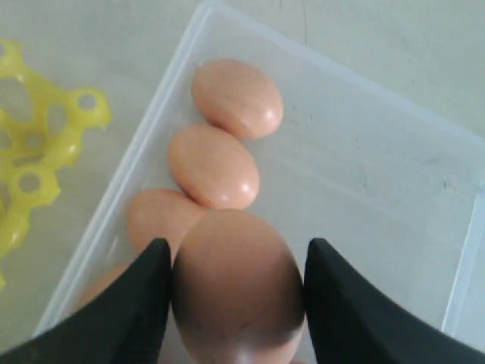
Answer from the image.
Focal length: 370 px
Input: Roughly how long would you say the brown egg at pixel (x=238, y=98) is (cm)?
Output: 5.8 centimetres.
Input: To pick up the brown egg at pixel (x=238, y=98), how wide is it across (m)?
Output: 0.041 metres.
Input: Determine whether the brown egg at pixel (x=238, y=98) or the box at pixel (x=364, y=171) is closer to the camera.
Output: The brown egg.
